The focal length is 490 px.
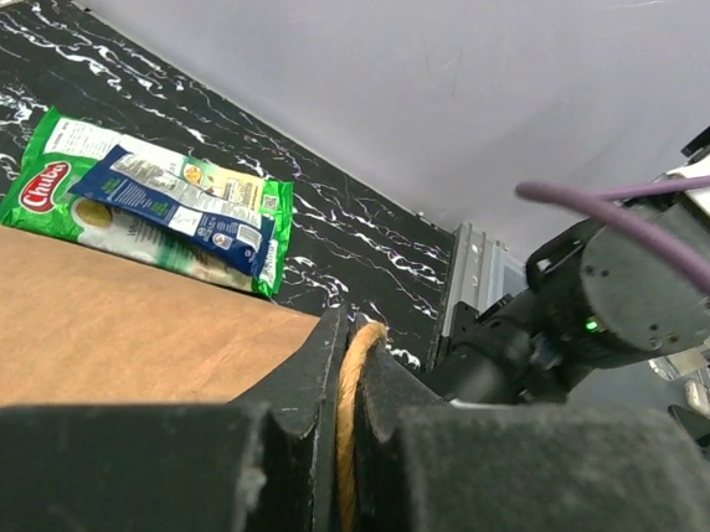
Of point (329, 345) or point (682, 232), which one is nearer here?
point (329, 345)

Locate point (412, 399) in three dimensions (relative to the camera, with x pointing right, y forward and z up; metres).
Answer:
(0.010, 0.082, -0.023)

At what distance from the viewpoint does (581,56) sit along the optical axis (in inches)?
24.27

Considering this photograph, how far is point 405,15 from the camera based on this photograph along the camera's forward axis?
636 mm

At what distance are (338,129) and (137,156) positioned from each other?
328mm

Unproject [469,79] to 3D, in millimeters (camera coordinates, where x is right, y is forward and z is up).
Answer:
(158, 668, 257)

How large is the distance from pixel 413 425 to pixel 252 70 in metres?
0.793

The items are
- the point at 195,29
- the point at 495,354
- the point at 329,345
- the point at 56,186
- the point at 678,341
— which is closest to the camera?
the point at 329,345

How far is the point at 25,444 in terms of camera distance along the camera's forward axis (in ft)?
0.103

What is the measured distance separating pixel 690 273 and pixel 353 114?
0.625m

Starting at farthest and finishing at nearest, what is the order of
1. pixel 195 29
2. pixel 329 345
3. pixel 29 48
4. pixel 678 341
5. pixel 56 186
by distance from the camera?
pixel 195 29, pixel 29 48, pixel 56 186, pixel 678 341, pixel 329 345

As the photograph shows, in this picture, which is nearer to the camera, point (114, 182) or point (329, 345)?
point (329, 345)

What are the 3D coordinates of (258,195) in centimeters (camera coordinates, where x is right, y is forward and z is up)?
(-12.2, 61.7, 9.0)

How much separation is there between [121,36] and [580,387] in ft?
2.783

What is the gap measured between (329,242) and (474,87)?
296 millimetres

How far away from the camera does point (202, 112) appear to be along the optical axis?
2.255 ft

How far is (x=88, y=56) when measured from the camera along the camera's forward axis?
64.6cm

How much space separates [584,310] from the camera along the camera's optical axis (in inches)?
7.94

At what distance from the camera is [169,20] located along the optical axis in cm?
73.0

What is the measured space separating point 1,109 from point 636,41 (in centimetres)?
74.6

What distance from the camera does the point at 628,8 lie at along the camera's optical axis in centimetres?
57.3

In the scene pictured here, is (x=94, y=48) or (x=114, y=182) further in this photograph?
(x=94, y=48)

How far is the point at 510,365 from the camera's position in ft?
0.797
